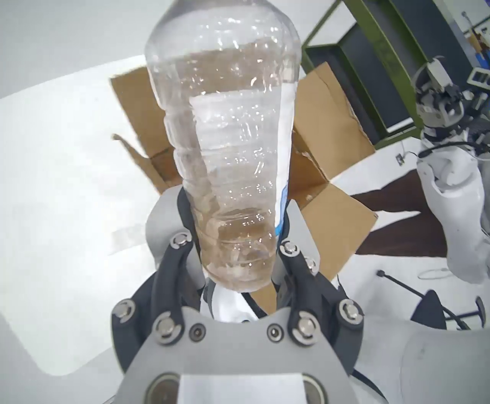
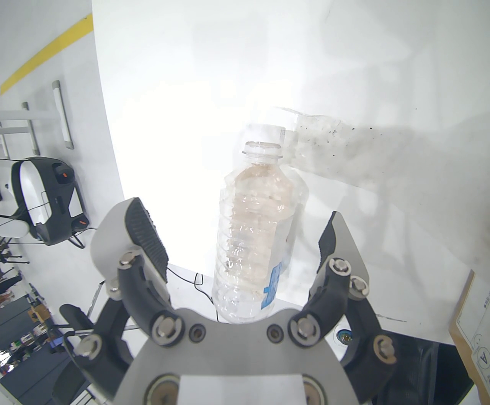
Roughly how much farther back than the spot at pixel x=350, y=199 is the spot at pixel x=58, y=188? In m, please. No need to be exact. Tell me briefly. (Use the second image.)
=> My estimate is 1.15 metres.
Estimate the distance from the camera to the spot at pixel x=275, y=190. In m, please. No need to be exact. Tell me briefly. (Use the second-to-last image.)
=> That's 0.10 metres.
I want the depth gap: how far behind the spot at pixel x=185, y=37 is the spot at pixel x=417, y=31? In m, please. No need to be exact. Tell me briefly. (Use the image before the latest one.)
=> 0.76 metres behind.
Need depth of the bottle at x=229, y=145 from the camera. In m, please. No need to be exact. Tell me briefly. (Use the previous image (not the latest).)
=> It's roughly 0.08 metres from the lens.
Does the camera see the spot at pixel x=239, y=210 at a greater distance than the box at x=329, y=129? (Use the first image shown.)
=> No
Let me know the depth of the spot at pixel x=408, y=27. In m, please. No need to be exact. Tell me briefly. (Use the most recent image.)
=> The spot at pixel x=408, y=27 sits about 0.10 metres away.
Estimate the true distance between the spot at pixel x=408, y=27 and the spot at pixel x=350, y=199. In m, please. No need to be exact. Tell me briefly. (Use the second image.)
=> About 0.13 metres.
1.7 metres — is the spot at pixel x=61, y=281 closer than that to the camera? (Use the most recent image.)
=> No
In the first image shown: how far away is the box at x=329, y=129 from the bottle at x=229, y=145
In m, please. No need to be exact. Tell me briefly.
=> About 0.41 metres apart.
